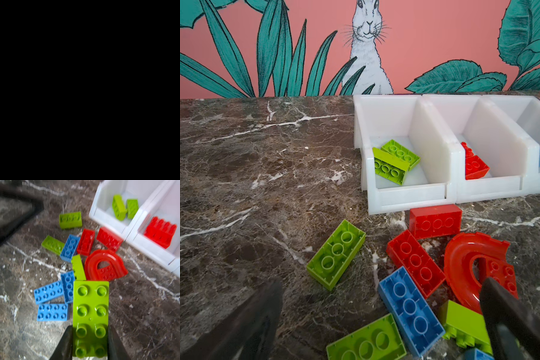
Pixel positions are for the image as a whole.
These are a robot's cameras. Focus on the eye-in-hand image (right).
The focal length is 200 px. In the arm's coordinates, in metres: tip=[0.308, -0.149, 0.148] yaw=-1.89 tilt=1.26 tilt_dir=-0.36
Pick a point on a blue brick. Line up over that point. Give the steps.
Blue brick: at (409, 306)
Where the gripper would land: (360, 340)
Offset right in the picture: about 0.046 m
Offset up in the picture: about 0.024 m
Picture right, in the arm's axes = (cos(yaw), sin(yaw)) = (cos(-1.89), sin(-1.89)) = (-0.314, -0.949)
Picture up, in the arm's axes = (-sin(yaw), cos(yaw)) = (0.949, -0.314)
Move = offset right * picture right + offset up * picture up = 0.046 * (-0.314, -0.949) + 0.024 * (0.949, -0.314) = (0.008, -0.051) m
Goal = tip + move = (0.308, -0.149) + (0.008, -0.051) = (0.316, -0.200) m
Distance to move = sqrt(0.008^2 + (-0.051)^2) = 0.052 m
Lined up already (within 0.02 m)? 0.052 >= 0.02, so no
